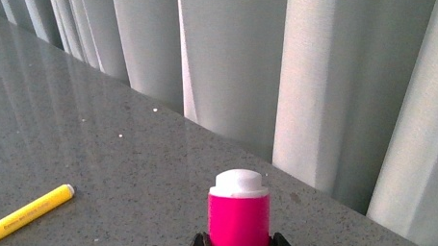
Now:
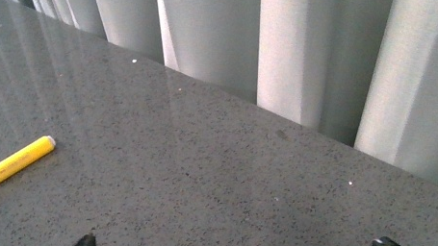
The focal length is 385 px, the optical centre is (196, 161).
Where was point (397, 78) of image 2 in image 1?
[411, 157]
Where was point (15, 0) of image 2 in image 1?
[46, 40]
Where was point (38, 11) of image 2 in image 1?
[66, 52]
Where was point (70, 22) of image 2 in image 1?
[96, 65]
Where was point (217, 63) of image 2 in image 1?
[235, 120]
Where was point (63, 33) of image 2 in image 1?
[88, 76]
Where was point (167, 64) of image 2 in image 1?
[186, 115]
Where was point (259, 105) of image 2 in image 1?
[274, 164]
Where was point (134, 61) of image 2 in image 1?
[155, 110]
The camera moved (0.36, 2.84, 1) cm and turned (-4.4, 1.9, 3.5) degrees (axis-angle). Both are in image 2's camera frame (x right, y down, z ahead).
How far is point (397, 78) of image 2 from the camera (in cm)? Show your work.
In image 1: (411, 157)
Lens distortion: small
With the camera's turn undone = (411, 157) rotated by (4.4, -1.9, -3.5) degrees = (394, 115)
Shift in y = 115 - 78 = 37 px
Pixels from centre = 115 - 161 = -46 px
Depth = (focal length * move down - pixels from centre * move ahead) / shift = (385 * 2.84 - (-46) * 1) / 37 = (1093.4 - (-46)) / 37 = 1139.4 / 37 = 30.8 cm
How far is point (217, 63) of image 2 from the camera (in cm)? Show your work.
In image 1: (235, 120)
Lens distortion: small
With the camera's turn undone = (235, 120) rotated by (4.4, -1.9, -3.5) degrees = (219, 88)
Shift in y = 88 - 63 = 25 px
Pixels from centre = 88 - 161 = -73 px
Depth = (focal length * move down - pixels from centre * move ahead) / shift = (385 * 2.84 - (-73) * 1) / 25 = (1093.4 - (-73)) / 25 = 1166.4 / 25 = 46.7 cm
